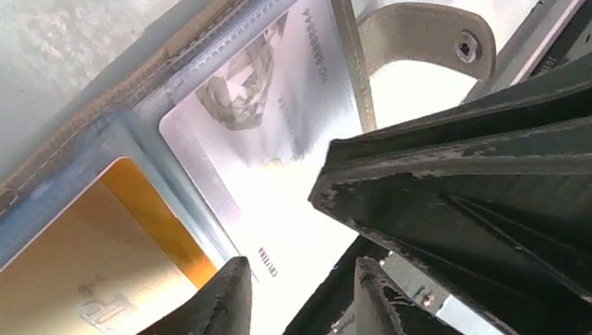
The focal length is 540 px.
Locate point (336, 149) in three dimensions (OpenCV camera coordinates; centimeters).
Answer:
(1.1, -0.5, 15.4)

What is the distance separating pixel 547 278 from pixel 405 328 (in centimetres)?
6.8

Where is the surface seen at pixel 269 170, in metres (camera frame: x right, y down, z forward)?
(-0.008, 0.001, 0.157)

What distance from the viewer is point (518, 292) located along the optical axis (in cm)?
14.5

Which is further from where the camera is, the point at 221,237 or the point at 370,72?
the point at 370,72

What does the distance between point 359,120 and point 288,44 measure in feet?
0.17

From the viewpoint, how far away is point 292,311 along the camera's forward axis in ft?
0.73

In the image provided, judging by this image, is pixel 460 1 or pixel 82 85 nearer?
pixel 82 85

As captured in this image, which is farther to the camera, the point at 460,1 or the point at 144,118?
the point at 460,1

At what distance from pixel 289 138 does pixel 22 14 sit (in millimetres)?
77

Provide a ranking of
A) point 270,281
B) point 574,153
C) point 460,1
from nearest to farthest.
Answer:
point 574,153 → point 270,281 → point 460,1

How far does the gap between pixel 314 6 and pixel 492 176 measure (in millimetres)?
63

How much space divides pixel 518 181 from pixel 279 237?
0.08 meters

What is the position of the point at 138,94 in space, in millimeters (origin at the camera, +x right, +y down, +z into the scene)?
(-35, -16, 121)

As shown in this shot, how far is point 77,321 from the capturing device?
0.13m

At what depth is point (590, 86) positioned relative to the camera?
131 millimetres

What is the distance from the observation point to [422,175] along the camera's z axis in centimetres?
13.5

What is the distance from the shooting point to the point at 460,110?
146 millimetres

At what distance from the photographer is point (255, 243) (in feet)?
0.55

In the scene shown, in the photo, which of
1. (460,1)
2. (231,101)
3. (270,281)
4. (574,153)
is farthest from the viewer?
(460,1)

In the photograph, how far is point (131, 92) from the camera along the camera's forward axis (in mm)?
121

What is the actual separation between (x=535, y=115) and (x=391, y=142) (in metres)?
0.04

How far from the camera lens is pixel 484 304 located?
5.68 inches
